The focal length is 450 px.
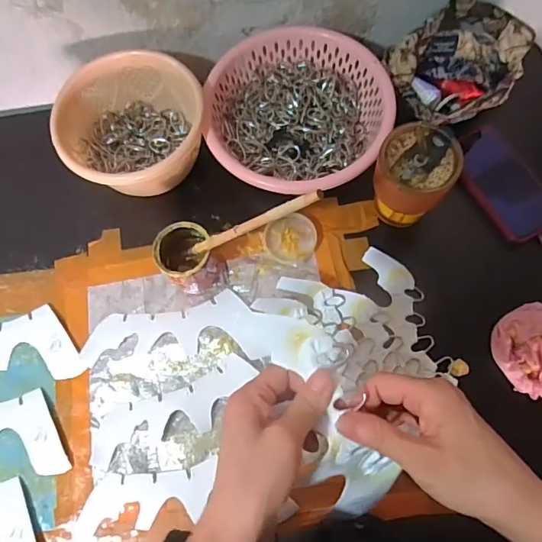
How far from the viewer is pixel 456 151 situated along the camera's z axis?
47.4 centimetres

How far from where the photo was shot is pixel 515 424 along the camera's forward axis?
545mm

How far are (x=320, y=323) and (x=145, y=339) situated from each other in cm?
20.2

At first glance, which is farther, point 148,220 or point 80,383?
point 148,220

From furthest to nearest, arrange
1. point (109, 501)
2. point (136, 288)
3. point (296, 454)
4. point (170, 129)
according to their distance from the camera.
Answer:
point (170, 129)
point (136, 288)
point (109, 501)
point (296, 454)

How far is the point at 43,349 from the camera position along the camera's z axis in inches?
20.48

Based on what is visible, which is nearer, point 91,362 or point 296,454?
point 296,454

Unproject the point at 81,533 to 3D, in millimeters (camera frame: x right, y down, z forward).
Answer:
(-195, 271, 465)

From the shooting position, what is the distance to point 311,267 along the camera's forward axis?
1.812ft

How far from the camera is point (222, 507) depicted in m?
0.26

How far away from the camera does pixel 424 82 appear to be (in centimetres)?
53.7

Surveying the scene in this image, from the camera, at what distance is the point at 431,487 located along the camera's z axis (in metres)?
0.28

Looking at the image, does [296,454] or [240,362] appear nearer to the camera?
[296,454]

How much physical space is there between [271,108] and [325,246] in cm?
19.4

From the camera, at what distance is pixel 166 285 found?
0.55 m

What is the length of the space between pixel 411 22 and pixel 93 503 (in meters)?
0.68

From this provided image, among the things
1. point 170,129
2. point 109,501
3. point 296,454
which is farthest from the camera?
point 170,129

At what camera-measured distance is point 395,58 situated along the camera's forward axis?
527 millimetres

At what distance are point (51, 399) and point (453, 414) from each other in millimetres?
428

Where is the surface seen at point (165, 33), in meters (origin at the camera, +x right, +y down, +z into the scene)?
(-0.131, -0.294, 0.558)

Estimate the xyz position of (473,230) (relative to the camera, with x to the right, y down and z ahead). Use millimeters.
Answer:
(261, -53, 582)

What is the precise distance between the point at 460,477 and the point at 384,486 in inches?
4.29

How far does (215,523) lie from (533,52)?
68.3cm
